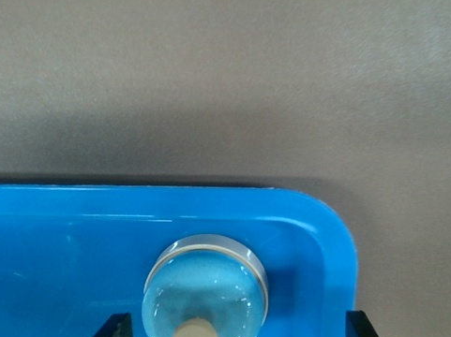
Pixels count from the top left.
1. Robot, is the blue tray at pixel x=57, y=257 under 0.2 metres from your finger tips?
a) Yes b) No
a)
